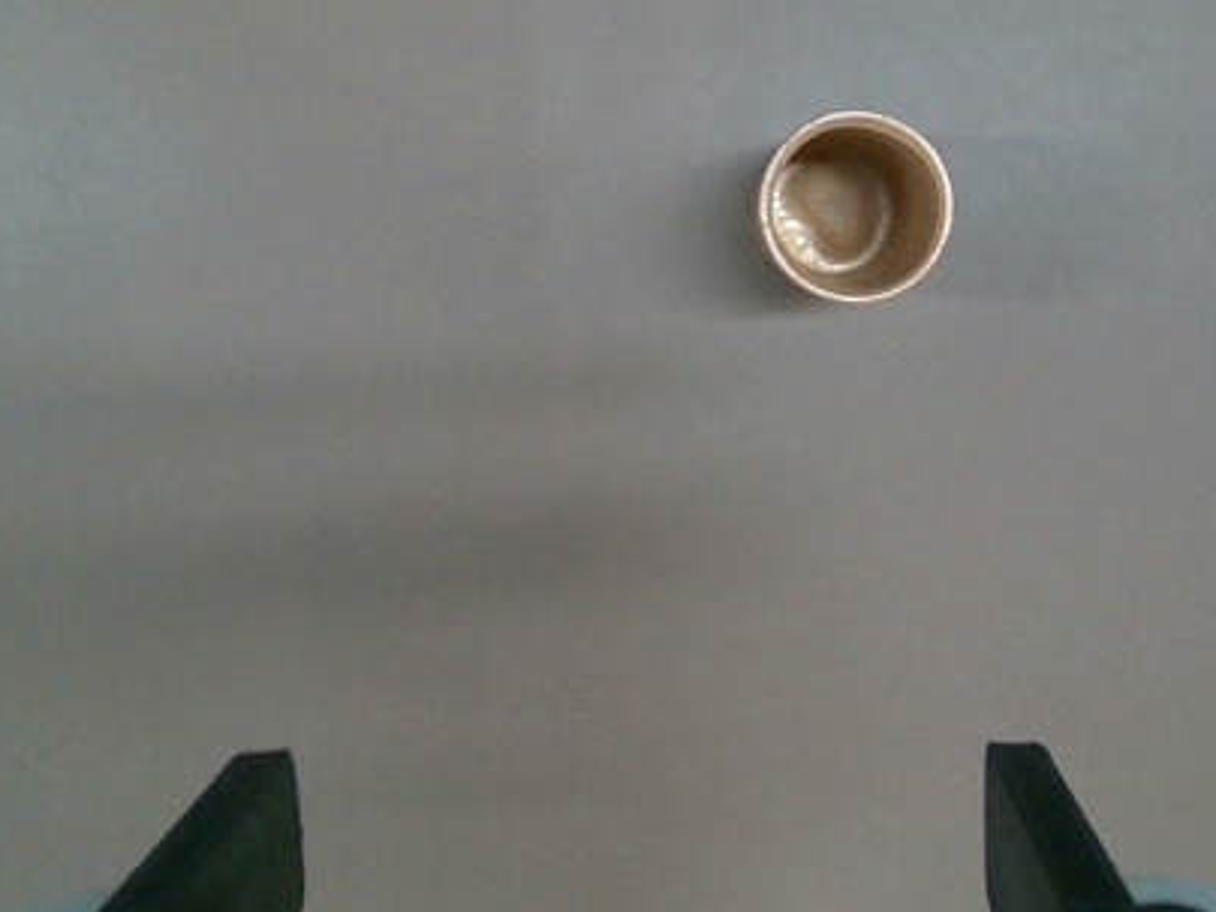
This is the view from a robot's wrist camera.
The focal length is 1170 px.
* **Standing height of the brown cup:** 3.9 in.
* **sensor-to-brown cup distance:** 23.4 in.
